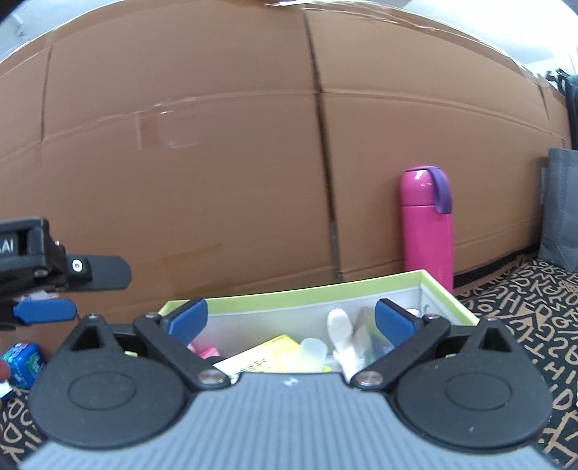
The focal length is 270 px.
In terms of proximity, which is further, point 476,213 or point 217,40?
point 476,213

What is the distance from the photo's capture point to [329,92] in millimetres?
306

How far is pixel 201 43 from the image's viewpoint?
0.25 metres

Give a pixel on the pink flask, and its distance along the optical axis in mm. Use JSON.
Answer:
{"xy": [427, 220], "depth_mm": 307}

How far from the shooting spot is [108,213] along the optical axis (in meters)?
0.26

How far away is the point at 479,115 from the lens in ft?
1.25

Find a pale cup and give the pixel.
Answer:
(312, 349)

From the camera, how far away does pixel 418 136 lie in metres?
0.35

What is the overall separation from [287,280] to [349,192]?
0.14 meters

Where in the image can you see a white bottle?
(339, 325)

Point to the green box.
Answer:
(318, 289)

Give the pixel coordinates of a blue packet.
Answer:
(25, 363)

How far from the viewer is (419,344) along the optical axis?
0.07 metres

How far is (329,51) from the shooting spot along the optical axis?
11.55 inches

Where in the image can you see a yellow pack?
(260, 355)

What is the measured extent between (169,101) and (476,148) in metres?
0.51

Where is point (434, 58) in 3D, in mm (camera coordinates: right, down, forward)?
(254, -326, 338)

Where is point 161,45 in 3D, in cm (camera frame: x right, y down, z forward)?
(-15.9, -24.2, 23.2)

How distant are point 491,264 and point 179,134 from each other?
59.5cm

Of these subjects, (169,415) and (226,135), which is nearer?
(169,415)

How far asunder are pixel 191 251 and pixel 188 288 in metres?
0.04

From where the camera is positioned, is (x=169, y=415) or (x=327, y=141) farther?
(x=327, y=141)

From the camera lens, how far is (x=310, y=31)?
0.28 meters
